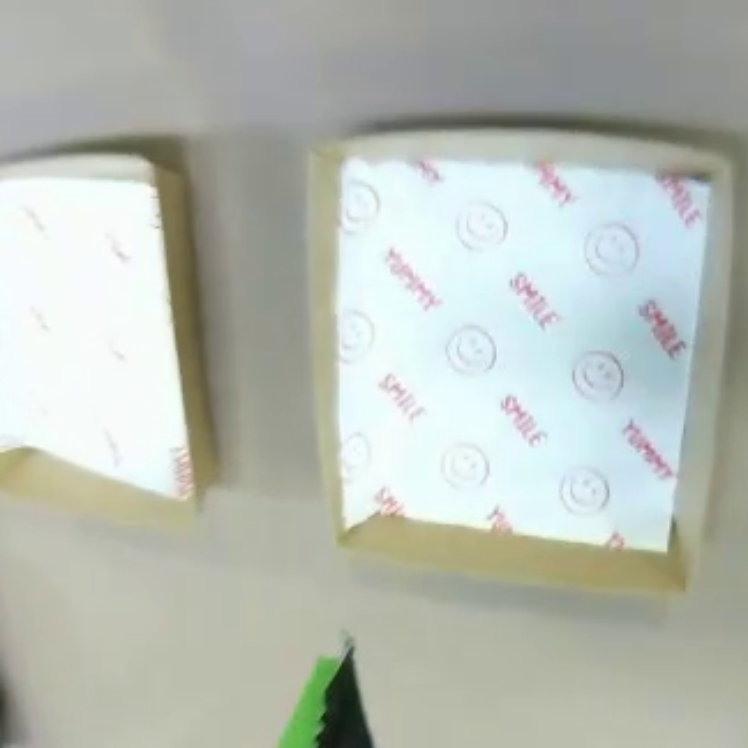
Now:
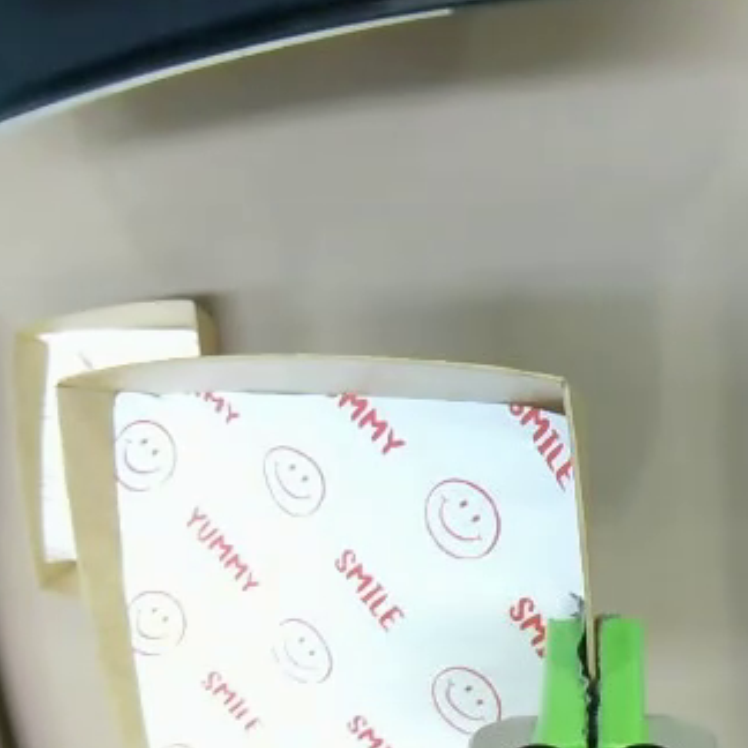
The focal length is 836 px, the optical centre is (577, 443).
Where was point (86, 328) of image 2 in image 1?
[29, 178]
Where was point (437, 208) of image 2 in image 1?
[487, 52]
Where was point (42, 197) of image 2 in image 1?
out of view
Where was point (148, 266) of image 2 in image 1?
[101, 102]
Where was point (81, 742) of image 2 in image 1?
[45, 636]
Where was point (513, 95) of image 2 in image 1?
out of view
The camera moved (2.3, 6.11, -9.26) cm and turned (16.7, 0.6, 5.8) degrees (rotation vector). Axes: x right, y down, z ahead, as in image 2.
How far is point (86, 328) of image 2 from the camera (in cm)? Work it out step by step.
In image 1: (29, 178)
Lens distortion: too large to triangulate
Depth ≈ 39.3 cm
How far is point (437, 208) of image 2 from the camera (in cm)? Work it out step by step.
In image 1: (487, 52)
Lens distortion: too large to triangulate
Depth ≈ 36.7 cm
